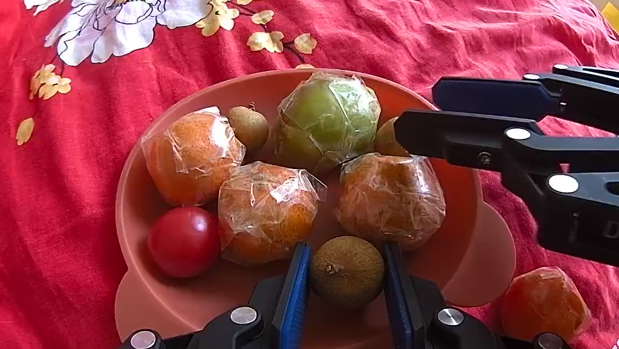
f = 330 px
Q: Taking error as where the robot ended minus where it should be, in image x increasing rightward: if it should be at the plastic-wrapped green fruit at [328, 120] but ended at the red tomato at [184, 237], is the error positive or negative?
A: Negative
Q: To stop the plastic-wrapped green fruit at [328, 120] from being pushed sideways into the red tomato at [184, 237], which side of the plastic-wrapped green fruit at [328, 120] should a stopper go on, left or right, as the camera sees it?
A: Left
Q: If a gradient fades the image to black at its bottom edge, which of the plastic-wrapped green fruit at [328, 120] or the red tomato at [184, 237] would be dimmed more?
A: The red tomato
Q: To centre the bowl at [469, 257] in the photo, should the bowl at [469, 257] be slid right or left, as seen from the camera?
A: Left
